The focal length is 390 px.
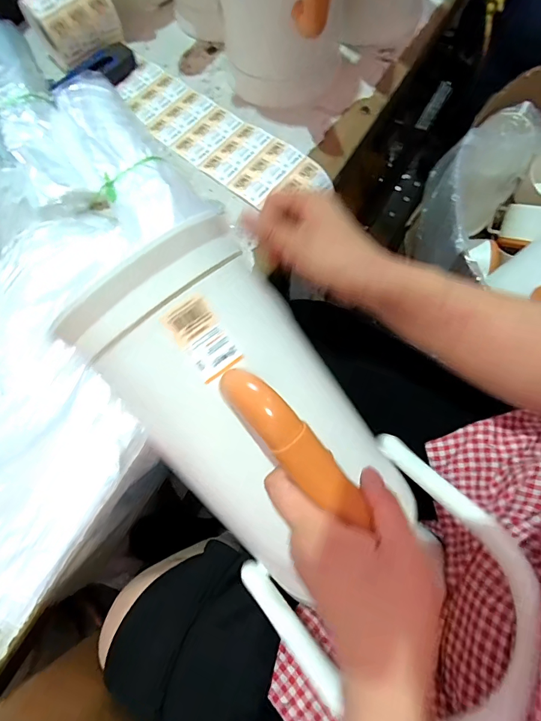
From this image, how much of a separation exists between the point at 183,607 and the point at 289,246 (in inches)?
13.92

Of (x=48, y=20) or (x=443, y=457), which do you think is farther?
(x=48, y=20)

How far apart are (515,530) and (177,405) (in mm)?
328

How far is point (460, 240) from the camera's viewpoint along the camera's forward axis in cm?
58.0

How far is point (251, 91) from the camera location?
55.5 cm

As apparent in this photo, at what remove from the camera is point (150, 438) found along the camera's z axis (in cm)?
31.4

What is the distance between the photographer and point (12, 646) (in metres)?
0.355

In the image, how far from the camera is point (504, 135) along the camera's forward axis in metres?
0.695

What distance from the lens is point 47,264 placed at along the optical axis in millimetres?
465

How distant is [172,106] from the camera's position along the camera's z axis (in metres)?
0.576

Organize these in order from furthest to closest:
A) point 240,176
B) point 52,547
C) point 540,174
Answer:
point 540,174 > point 240,176 > point 52,547

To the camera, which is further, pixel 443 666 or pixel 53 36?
pixel 53 36

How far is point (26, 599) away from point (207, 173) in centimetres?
53.0

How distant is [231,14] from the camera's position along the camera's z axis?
0.500m

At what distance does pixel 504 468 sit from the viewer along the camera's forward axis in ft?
1.293

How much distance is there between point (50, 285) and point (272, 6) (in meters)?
0.439

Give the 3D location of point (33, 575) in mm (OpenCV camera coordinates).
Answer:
(-226, 206, 367)

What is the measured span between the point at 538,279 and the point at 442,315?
53.2 centimetres

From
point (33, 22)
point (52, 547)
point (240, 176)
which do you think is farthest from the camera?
point (33, 22)

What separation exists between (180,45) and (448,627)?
0.880 m

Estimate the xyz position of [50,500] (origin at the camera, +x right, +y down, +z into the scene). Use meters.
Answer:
(-0.223, 0.143, 0.392)

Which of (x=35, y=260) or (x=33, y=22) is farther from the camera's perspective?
(x=33, y=22)

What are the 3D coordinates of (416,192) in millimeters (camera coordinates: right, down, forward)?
(512, -587, 1349)
